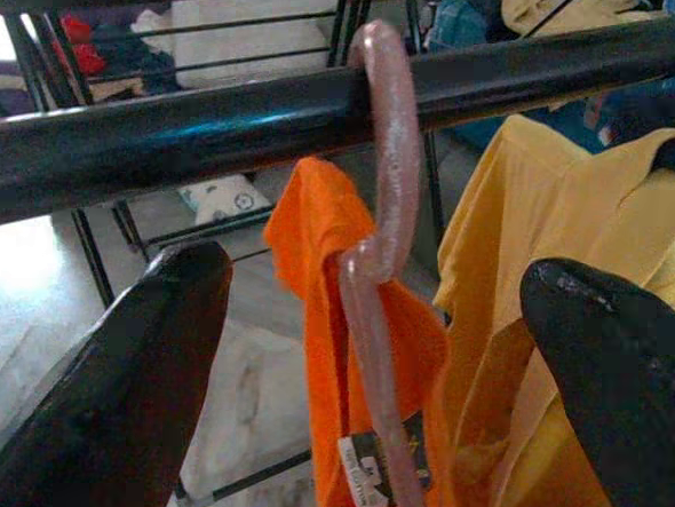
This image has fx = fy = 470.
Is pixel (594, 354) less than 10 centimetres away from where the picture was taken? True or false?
True
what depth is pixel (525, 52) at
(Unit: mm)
I'd estimate 119 millimetres.
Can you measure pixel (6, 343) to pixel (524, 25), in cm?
About 129.6 centimetres.
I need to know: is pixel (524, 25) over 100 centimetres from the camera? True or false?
False
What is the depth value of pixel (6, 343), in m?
Around 1.125 metres.
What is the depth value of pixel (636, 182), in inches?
It's roughly 7.5 inches from the lens.
